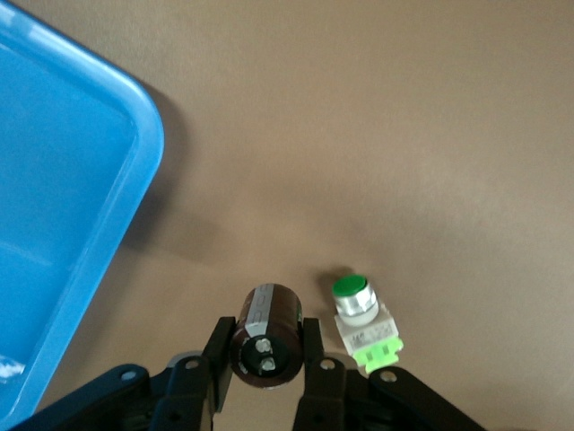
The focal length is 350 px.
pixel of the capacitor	<266, 334>
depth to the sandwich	No sandwich in view
